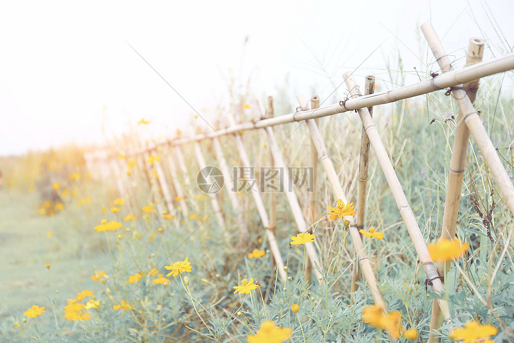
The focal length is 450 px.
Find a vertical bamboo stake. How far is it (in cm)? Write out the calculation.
Position in the image: (400, 197)
Opposite edges: (346, 73), (450, 321)
Span in the image = √((450 − 346)² + (321 − 73)²) = 269 px
Physical span ≈ 82.1 cm
Distance from the camera = focal length × physical span ÷ span in the image = 450 × 82.1 ÷ 269 = 137.3 cm
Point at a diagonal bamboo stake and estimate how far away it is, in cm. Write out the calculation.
Position in the image: (457, 175)
Opposite edges: (431, 342), (476, 38)
Span in the image = √((476 − 431)² + (342 − 38)²) = 307 px
Physical span ≈ 79.9 cm
Distance from the camera = focal length × physical span ÷ span in the image = 450 × 79.9 ÷ 307 = 117.1 cm
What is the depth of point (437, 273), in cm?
124.8
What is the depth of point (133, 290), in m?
1.88
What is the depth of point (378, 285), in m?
1.51
